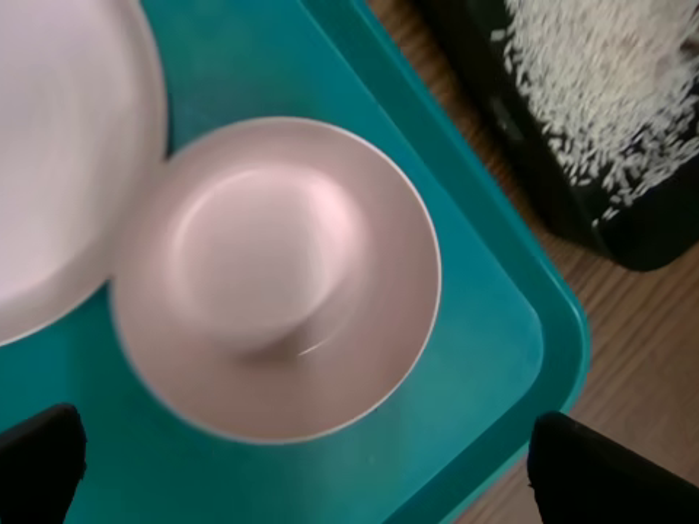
Query: which way does the white plate seen at (5, 125) need to move to get to the teal tray seen at (283, 57)? left or right?
Result: right
Query: So the gripper's too close to the teal tray seen at (283, 57) — which way should it move in the image, up or down?
Result: down
Query: Considering only vertical motion in the image, which direction moves the gripper away from the white plate seen at (5, 125)?
Result: down
